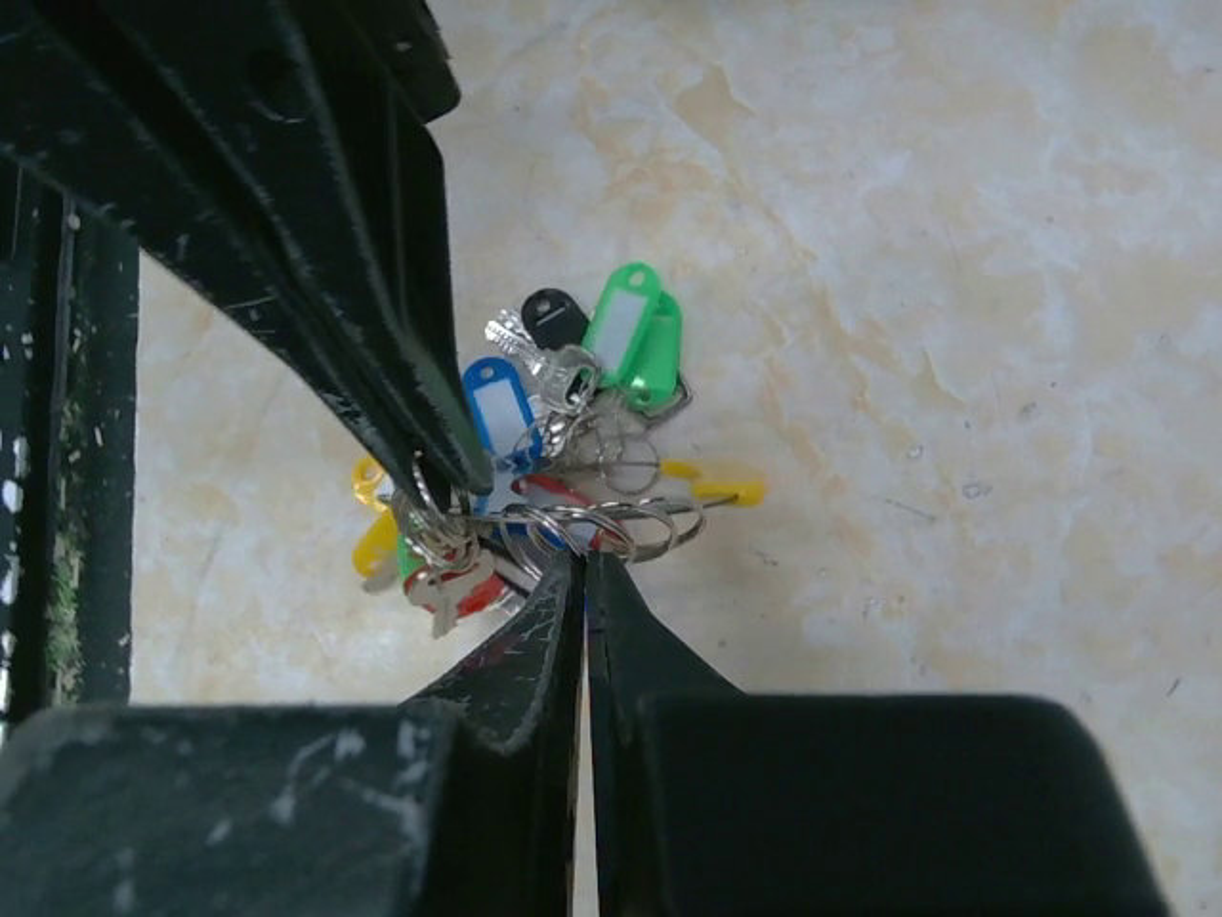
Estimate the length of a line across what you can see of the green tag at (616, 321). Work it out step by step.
Real span ≈ 2.1 cm
Opposite edges: (594, 312), (645, 333)
Apparent span = √((645 − 594)² + (333 − 312)²) = 55 px
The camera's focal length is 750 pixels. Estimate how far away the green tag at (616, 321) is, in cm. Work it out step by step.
Depth = focal length × real span / apparent span = 750 × 2.1 / 55 = 28.6 cm
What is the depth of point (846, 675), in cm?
25.7
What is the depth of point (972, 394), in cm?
28.0
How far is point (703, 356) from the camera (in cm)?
28.7
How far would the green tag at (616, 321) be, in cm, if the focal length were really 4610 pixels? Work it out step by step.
Depth = focal length × real span / apparent span = 4610 × 2.1 / 55 = 176.0 cm
